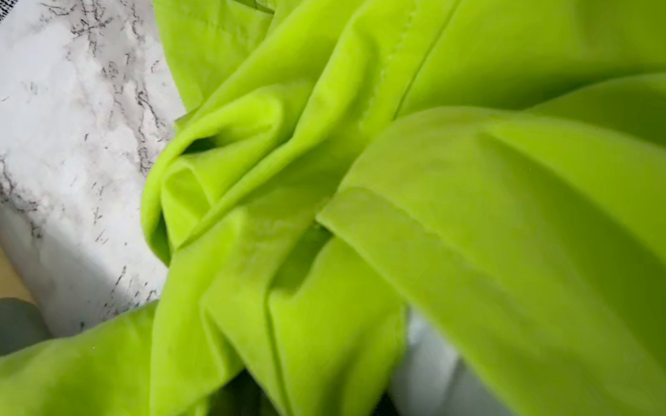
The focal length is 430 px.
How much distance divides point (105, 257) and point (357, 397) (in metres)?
0.205

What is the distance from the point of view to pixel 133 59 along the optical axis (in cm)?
25.9

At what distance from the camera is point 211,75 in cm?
21.8

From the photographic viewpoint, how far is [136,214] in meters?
0.234

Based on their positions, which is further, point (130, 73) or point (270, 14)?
point (130, 73)

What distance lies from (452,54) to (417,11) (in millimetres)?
13

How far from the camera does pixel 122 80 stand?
0.847 ft

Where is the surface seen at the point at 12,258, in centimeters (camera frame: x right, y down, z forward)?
(-19.9, 2.8, 25.6)

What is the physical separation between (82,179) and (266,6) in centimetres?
14.9

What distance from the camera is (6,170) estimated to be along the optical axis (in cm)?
27.4

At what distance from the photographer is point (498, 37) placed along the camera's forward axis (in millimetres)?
99

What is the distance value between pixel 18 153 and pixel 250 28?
0.615 ft

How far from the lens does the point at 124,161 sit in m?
0.244

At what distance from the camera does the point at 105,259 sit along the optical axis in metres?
0.234

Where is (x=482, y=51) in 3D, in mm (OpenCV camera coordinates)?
(35, -35, 100)
